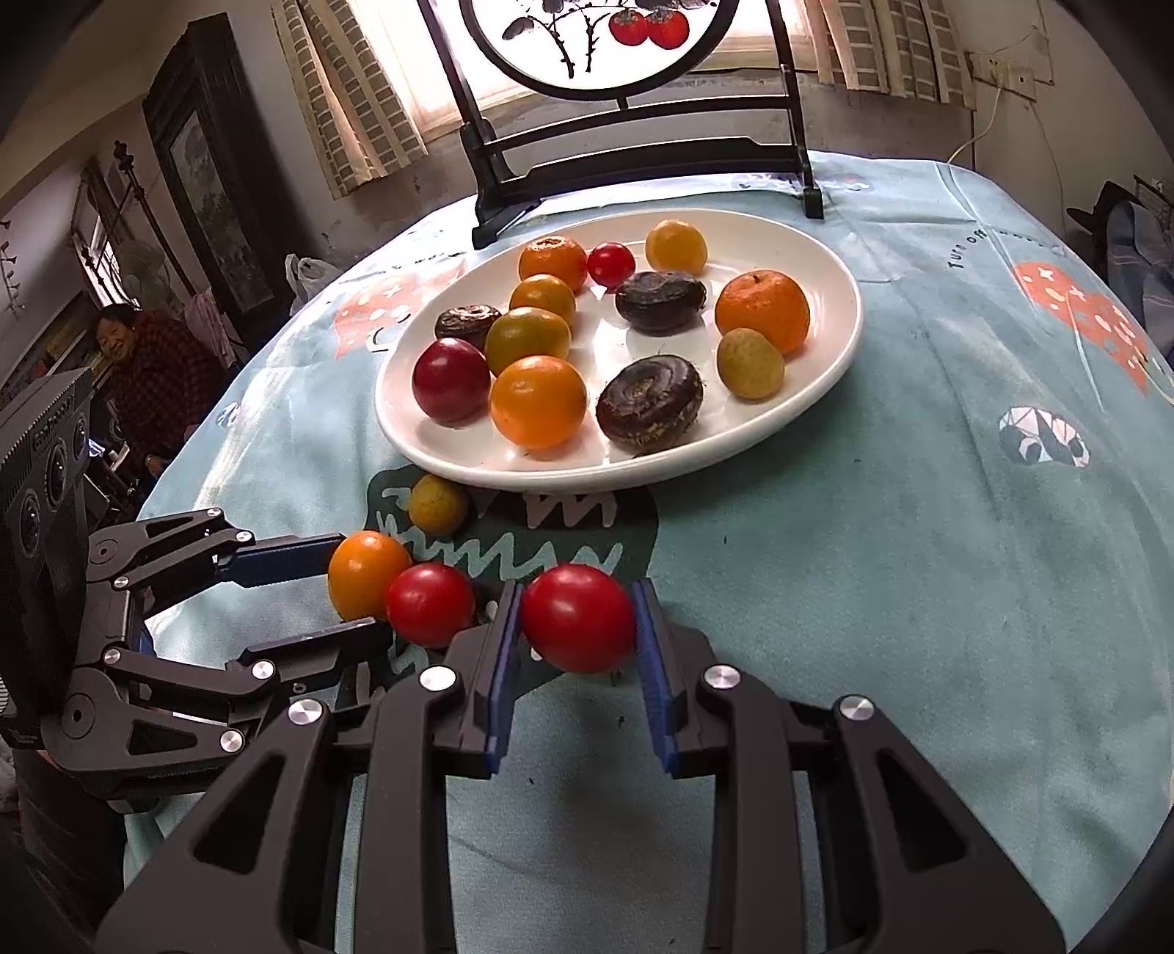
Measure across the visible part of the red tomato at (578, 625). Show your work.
Actual span ≈ 2.9 cm
Opposite edges: (578, 563), (578, 673)
Span in the image = 673 − 563 = 110 px
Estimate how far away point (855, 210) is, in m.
0.297
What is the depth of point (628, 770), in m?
0.110
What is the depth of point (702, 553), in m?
0.147
